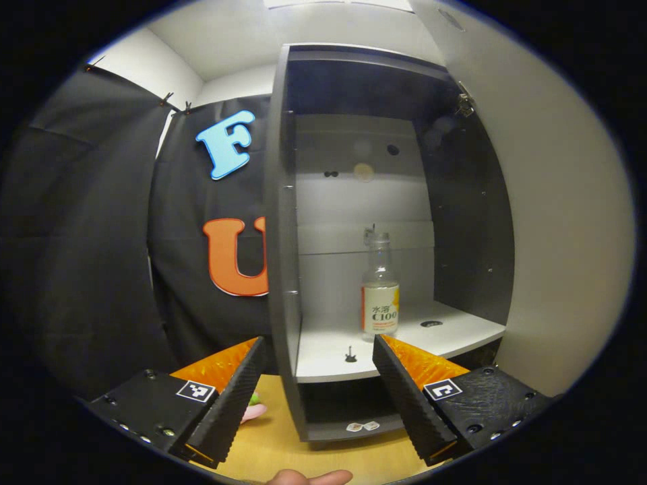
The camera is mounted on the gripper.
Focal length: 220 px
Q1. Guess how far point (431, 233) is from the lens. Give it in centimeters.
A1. 49.3 cm.

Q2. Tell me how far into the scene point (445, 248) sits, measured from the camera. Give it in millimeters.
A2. 444 mm.

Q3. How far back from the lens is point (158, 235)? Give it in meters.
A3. 0.609 m.

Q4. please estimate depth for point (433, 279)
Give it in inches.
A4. 19.4 in.

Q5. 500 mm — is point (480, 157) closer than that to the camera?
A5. Yes.

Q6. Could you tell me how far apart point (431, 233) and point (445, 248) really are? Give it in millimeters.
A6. 65 mm.

